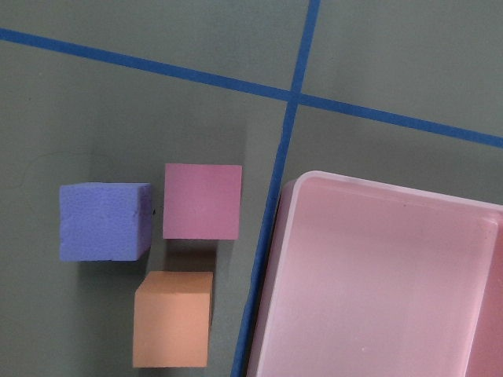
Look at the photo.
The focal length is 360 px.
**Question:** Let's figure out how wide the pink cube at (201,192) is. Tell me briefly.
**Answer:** Measured across, the pink cube at (201,192) comes to 5.9 cm.

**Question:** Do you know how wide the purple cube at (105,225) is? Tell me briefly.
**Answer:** For the purple cube at (105,225), the width is 7.3 cm.

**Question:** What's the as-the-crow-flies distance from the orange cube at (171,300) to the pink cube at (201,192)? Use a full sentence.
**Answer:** The segment joining the orange cube at (171,300) and the pink cube at (201,192) has a length of 8.8 cm.

